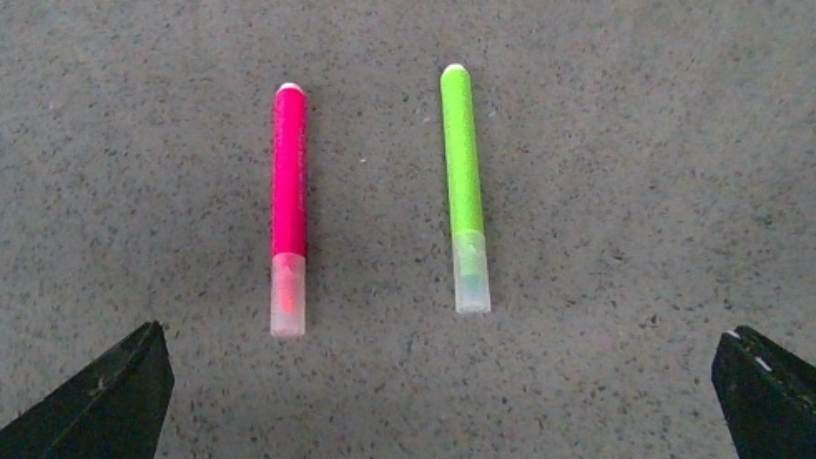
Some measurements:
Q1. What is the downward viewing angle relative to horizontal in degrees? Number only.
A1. 64

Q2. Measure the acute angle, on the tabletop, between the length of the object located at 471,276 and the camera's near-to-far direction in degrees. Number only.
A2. 0

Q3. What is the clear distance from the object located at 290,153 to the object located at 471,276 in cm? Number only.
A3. 7

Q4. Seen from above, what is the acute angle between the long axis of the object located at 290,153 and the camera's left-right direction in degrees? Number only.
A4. 86

